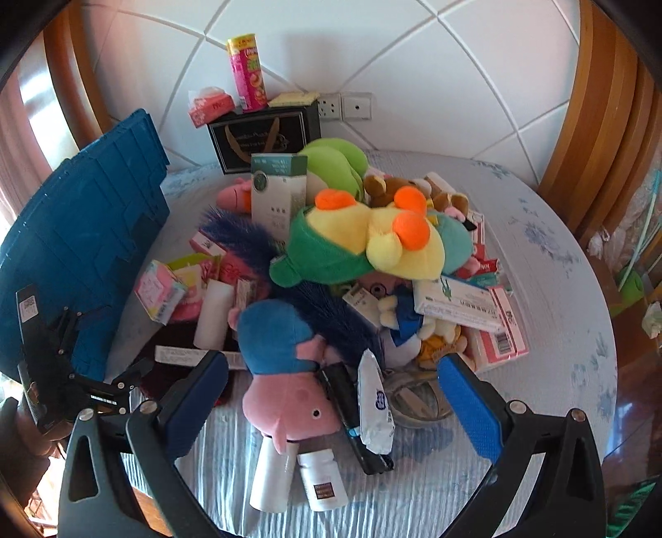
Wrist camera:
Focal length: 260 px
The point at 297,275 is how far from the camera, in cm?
27.8cm.
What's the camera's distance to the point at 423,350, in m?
0.319m.
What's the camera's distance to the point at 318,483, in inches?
8.6in.
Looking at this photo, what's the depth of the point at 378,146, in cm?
67.6cm.
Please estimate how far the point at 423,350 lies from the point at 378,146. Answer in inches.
24.0in.
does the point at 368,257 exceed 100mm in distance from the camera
Yes.
